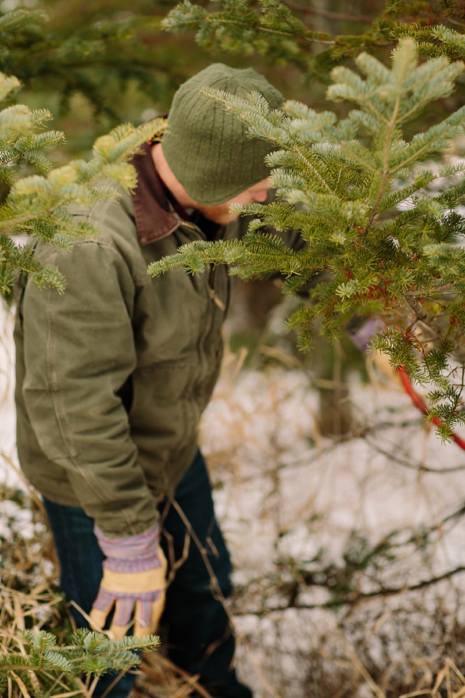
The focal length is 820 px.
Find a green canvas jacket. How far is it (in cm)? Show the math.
Pixel: (118, 360)
Edges: (101, 528), (149, 149)
Apparent span = sqrt((149 - 101)^2 + (528 - 149)^2) = 382 px
Real span: about 67.3 cm
Depth = focal length * real span / apparent span = 820 * 67.3 / 382 = 144.5 cm
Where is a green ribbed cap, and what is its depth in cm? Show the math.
Pixel: (216, 136)
Edges: (208, 205), (226, 66)
Apparent span = sqrt((226 - 208)^2 + (205 - 66)^2) = 140 px
Real span: about 23.4 cm
Depth = focal length * real span / apparent span = 820 * 23.4 / 140 = 137.1 cm
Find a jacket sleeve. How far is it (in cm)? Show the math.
Pixel: (87, 384)
Edges: (70, 250), (108, 534)
Apparent span = sqrt((108 - 70)^2 + (534 - 250)^2) = 287 px
Real span: about 49.1 cm
Depth = focal length * real span / apparent span = 820 * 49.1 / 287 = 140.3 cm
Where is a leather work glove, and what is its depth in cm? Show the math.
Pixel: (131, 582)
Edges: (122, 636), (135, 536)
Apparent span = sqrt((135 - 122)^2 + (636 - 536)^2) = 101 px
Real span: about 18.4 cm
Depth = focal length * real span / apparent span = 820 * 18.4 / 101 = 149.4 cm
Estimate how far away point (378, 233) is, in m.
1.16
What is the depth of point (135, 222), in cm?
144.2
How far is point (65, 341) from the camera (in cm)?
138.1
